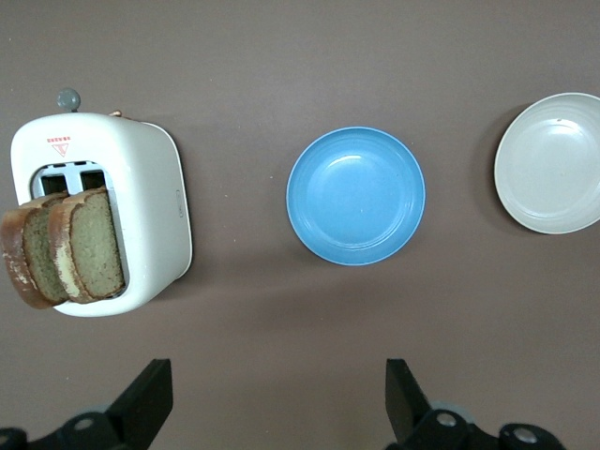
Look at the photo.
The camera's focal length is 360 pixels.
Pushing the blue plate located at <354, 185> to the slice moves it, in depth from the camera, closer
The slice lies, in relation to the blue plate located at <354, 185>, on the left side of it in the image.
The photo shows the blue plate located at <354, 185>, relative to the toaster, on the right.
Considering only the image's vertical axis, the way the toaster lies from the slice is up.
